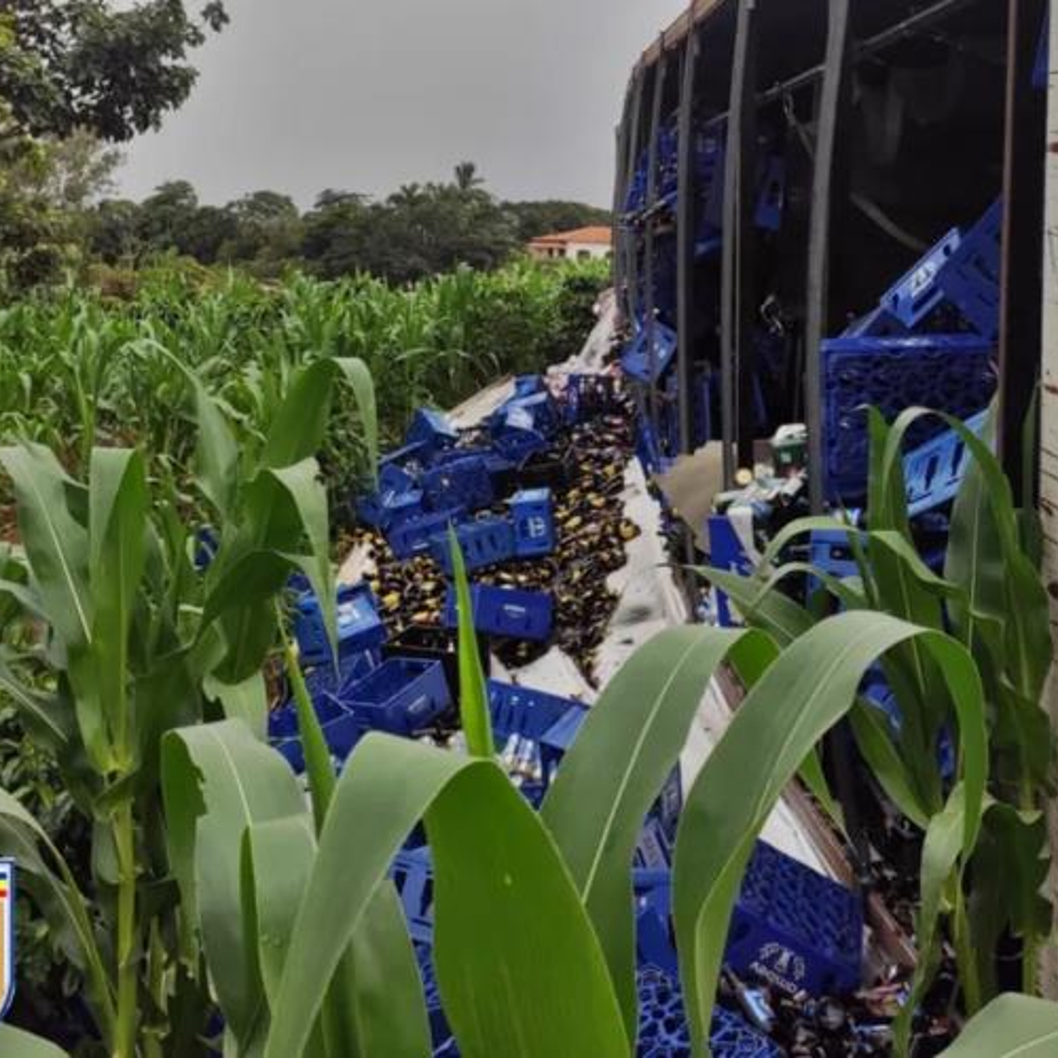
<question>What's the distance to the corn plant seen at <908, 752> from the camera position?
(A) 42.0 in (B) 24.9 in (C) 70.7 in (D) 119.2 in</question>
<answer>(D) 119.2 in</answer>
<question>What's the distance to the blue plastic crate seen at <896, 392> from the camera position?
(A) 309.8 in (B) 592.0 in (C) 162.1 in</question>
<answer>(C) 162.1 in</answer>
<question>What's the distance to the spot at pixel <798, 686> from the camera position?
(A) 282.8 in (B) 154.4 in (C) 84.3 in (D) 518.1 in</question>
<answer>(C) 84.3 in</answer>
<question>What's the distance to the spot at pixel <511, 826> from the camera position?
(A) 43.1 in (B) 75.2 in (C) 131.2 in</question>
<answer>(B) 75.2 in</answer>
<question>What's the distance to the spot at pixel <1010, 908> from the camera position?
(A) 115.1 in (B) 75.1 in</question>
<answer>(A) 115.1 in</answer>
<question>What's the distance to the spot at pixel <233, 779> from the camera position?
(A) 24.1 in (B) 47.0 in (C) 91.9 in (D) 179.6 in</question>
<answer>(C) 91.9 in</answer>
